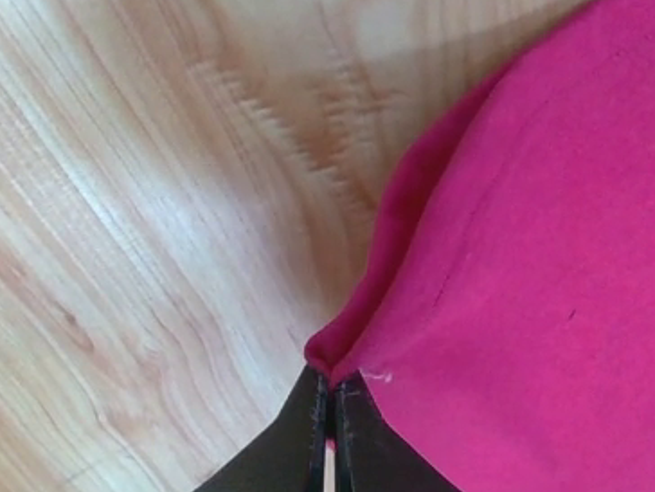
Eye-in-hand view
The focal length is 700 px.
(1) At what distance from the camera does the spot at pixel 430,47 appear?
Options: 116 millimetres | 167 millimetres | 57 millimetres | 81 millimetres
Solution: 167 millimetres
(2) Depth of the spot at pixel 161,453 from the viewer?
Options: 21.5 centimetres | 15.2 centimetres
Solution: 21.5 centimetres
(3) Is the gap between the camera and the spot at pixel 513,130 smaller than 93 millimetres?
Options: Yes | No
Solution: No
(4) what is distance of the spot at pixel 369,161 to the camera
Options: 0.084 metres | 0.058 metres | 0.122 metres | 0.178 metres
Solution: 0.178 metres
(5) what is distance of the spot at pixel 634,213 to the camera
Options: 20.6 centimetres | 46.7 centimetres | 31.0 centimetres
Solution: 20.6 centimetres
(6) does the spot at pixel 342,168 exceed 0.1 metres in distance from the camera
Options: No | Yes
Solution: Yes
